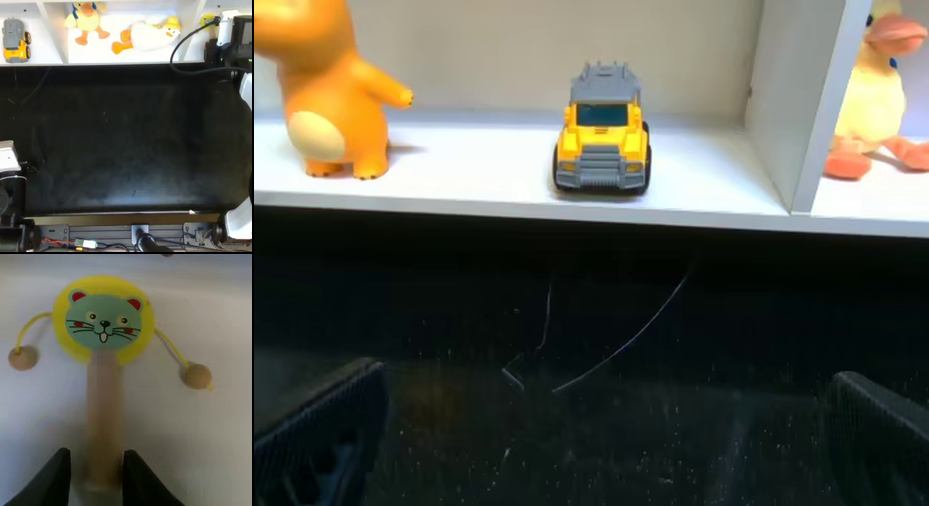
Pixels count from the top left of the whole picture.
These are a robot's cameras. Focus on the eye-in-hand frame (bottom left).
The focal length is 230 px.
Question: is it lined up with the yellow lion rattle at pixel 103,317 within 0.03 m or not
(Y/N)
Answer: N

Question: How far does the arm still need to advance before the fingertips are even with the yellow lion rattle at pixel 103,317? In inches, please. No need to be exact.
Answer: 1 in

